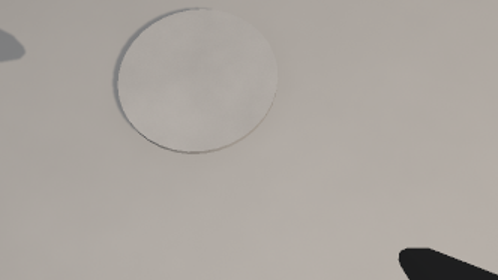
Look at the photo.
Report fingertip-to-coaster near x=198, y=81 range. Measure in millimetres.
196

